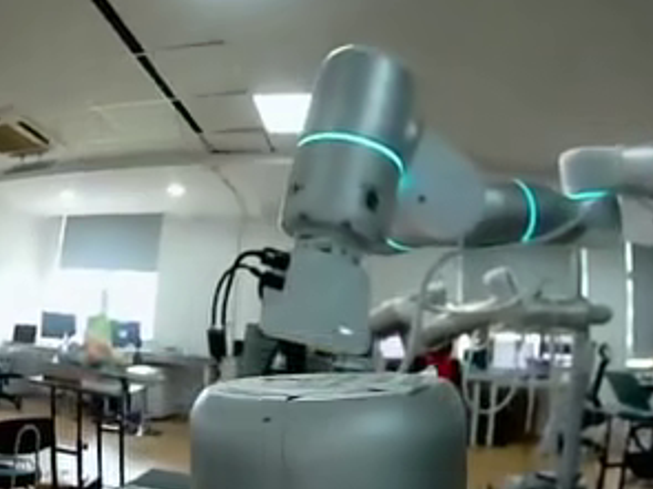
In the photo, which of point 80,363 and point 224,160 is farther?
point 224,160

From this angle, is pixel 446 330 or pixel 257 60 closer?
pixel 446 330

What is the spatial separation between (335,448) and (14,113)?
4097 mm

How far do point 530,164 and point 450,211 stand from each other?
3.814 metres

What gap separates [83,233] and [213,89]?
3.001m

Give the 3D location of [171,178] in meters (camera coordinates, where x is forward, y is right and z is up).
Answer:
(4.411, -1.513, 0.680)

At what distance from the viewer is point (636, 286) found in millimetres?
4533

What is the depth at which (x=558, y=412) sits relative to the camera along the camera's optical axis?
1938 millimetres

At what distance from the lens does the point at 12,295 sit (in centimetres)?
470.5

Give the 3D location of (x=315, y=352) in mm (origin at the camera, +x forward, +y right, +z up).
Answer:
(387, -10, -91)

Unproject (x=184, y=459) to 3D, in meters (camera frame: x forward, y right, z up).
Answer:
(3.363, -1.163, -1.694)

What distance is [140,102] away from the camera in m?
3.199

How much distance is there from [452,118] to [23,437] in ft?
10.583

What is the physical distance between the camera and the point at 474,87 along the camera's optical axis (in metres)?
2.835

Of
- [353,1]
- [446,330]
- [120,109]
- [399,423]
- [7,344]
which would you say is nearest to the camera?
[399,423]

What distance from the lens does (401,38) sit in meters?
2.432

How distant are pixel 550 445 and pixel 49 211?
5714 millimetres

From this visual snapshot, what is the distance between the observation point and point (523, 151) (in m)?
3.591

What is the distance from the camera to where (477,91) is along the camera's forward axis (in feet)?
9.466

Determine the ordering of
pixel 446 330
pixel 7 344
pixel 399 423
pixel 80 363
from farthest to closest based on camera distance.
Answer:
pixel 7 344 > pixel 80 363 > pixel 446 330 > pixel 399 423

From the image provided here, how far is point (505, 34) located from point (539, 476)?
2.354m

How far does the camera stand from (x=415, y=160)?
1.418 feet

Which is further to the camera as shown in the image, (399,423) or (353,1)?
(353,1)
